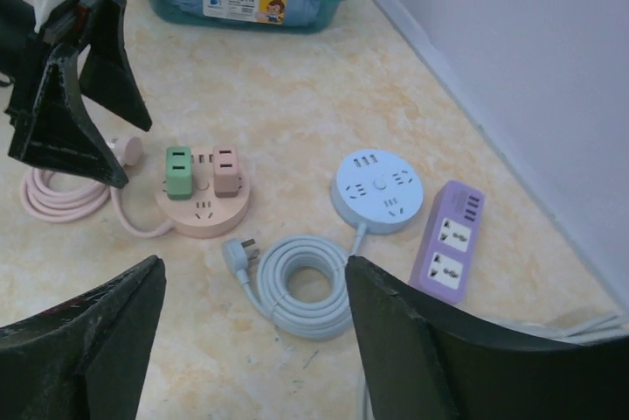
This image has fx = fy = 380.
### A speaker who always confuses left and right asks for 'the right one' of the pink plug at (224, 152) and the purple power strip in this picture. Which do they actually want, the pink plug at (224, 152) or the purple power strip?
the pink plug

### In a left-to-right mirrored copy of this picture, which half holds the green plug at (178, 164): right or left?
right

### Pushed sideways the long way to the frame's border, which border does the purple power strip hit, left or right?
left

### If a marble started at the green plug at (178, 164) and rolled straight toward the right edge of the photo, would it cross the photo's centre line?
yes

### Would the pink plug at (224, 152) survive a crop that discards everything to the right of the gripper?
yes

